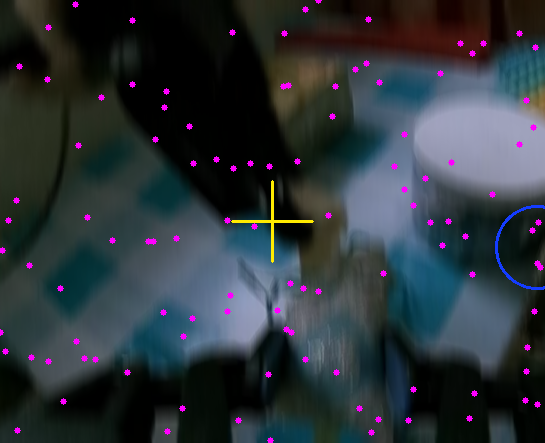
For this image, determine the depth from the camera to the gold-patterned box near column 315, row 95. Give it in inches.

Approx. 12.9 inches.

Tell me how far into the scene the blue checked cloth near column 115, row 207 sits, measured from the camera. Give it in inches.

Approx. 14.4 inches.

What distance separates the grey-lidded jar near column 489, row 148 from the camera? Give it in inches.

Approx. 8.9 inches.

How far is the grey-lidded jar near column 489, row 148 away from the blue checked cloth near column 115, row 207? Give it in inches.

Approx. 11.7 inches.

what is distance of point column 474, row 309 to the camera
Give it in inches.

Approx. 9.1 inches.

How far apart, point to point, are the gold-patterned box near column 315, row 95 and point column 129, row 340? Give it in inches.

Approx. 8.7 inches.

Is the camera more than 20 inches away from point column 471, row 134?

Nope.

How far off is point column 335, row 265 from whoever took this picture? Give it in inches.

Approx. 6.6 inches.

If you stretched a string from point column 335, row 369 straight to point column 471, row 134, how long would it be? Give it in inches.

Approx. 6.9 inches.

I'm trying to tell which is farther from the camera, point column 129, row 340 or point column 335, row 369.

Point column 129, row 340.

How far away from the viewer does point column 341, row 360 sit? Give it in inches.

Approx. 5.3 inches.

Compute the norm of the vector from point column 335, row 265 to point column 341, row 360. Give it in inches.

Approx. 1.7 inches.

